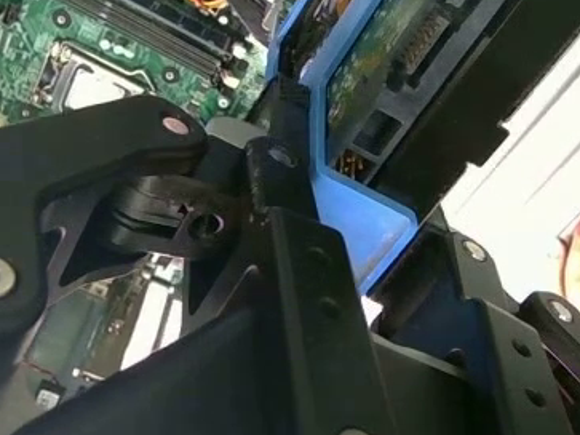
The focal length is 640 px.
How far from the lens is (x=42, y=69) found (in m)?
0.41

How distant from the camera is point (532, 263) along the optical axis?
1.687ft

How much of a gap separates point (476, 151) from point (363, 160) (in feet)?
0.07

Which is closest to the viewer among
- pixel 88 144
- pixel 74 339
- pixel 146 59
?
pixel 88 144

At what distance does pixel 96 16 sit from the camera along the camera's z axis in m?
0.39

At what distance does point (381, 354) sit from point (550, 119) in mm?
399

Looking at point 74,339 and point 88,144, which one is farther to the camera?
point 74,339

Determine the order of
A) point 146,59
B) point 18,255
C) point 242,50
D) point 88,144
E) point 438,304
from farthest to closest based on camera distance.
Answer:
1. point 146,59
2. point 242,50
3. point 438,304
4. point 88,144
5. point 18,255

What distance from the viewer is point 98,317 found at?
46.5 cm

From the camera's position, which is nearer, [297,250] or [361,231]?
[297,250]

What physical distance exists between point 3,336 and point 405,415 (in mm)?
50

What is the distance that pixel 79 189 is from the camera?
91 mm

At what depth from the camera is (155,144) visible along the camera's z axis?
0.10m

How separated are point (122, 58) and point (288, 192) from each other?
13.17 inches

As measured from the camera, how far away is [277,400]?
72 mm

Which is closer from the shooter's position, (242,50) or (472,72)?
(472,72)

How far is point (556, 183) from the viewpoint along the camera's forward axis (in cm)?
47.1

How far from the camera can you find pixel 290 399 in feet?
0.23

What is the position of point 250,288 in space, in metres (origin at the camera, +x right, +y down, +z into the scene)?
(-0.006, 0.010, 0.092)

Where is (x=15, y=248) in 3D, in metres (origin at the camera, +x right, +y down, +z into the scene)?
(-0.032, 0.004, 0.074)

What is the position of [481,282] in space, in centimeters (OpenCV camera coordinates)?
(3.6, 1.2, 11.8)

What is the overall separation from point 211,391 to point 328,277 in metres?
0.02
